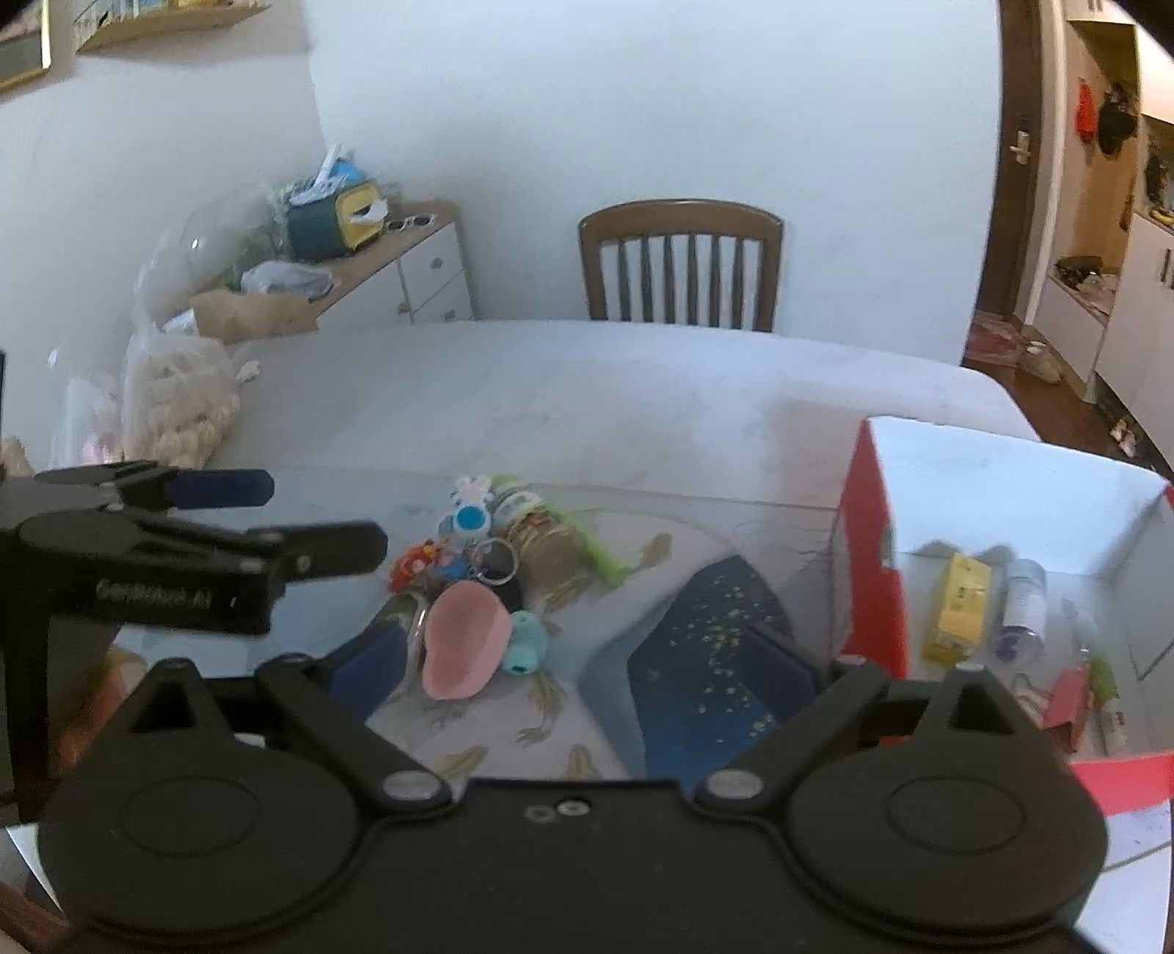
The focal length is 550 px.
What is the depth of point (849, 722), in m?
0.070
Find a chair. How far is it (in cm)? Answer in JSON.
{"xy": [682, 219], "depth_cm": 105.8}
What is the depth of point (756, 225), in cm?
102.0
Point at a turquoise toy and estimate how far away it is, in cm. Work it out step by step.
Location: (527, 642)
Opposite edges: (519, 674), (534, 613)
Size in pixels = sqrt((534 - 519)**2 + (674 - 613)**2) = 63 px
Physical size ~ 3.8 cm
Distance from the camera = focal length * physical size / size in pixels = 550 * 3.8 / 63 = 33.2 cm
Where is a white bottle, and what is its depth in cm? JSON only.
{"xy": [1021, 600], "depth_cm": 25.2}
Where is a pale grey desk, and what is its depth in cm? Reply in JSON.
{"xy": [588, 382], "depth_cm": 54.7}
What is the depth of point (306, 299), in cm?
74.9
